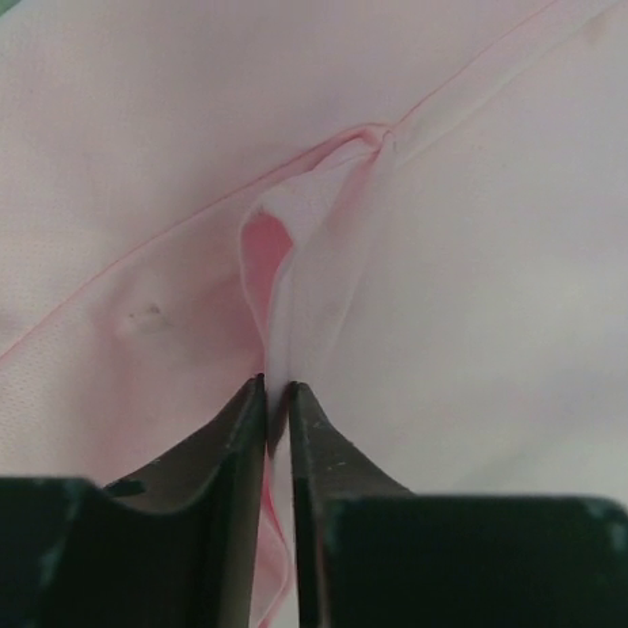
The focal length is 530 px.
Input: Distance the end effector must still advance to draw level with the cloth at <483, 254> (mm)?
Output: around 56 mm
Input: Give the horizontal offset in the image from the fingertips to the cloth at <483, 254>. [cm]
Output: right by 6.9 cm
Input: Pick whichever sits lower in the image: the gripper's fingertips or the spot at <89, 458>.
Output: the spot at <89, 458>
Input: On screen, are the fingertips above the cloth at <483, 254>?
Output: no
